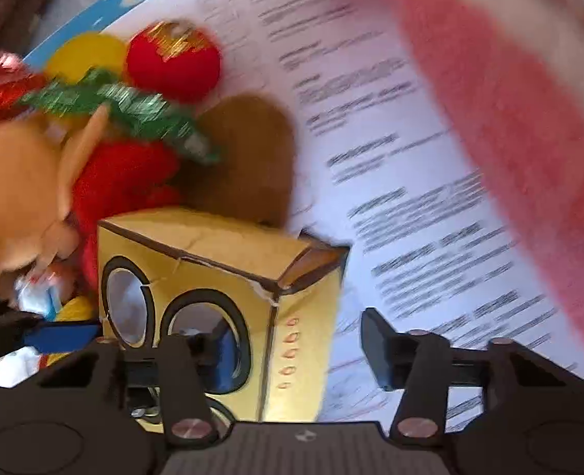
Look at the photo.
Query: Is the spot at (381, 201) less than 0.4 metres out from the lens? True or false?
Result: true
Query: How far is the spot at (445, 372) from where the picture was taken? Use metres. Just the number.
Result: 0.074
